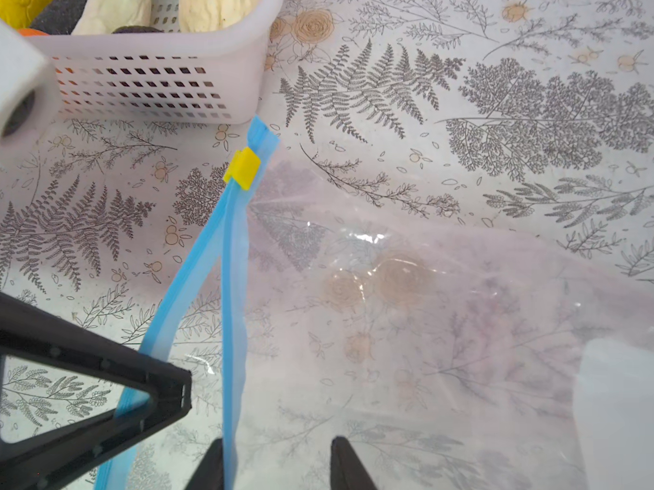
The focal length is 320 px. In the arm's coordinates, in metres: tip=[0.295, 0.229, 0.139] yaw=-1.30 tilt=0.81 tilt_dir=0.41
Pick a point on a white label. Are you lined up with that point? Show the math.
White label: at (647, 417)
Going straight down, the gripper lands at: (304, 421)
Offset right in the image ≈ 0.203 m
Offset up in the image ≈ 0.004 m
Image right, in the arm's axes = (cos(yaw), sin(yaw)) = (cos(-1.30), sin(-1.30)) = (0.267, -0.964)
Image up, in the arm's axes = (-sin(yaw), cos(yaw)) = (0.964, 0.267)
Move = offset right * image right + offset up * image up = 0.203 * (0.267, -0.964) + 0.004 * (0.964, 0.267) = (0.058, -0.195) m
Target = tip + move = (0.295, 0.229) + (0.058, -0.195) = (0.353, 0.034) m
Distance to move = sqrt(0.058^2 + (-0.195)^2) = 0.203 m
Lined up (within 0.02 m)? 0.203 >= 0.02, so no
